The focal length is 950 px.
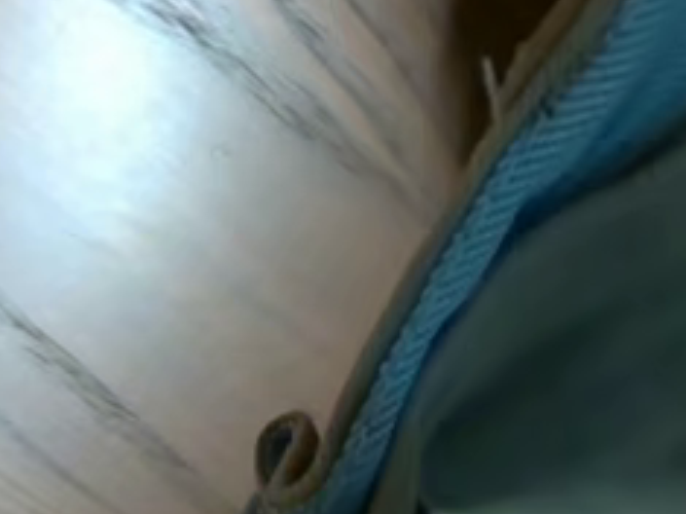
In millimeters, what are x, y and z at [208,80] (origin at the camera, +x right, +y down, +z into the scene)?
(-17, -23, 121)

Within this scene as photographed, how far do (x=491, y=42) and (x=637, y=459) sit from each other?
75 millimetres

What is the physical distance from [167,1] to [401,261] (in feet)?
0.162

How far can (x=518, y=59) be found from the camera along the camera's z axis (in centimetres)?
11.6

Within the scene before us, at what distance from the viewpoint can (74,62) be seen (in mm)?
121

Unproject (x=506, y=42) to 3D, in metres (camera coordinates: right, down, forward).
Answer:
(0.020, -0.027, 0.116)

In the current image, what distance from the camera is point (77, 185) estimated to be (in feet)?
0.433

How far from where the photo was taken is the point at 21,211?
13.5 cm

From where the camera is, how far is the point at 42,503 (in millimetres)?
174

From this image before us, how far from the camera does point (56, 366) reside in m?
0.154

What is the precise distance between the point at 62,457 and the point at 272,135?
7.6cm

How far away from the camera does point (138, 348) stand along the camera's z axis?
0.492 ft

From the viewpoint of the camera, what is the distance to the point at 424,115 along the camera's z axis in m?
0.123

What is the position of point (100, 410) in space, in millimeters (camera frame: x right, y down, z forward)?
(-40, 25, 159)

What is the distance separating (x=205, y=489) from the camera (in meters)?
0.170

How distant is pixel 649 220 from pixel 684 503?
0.058 metres
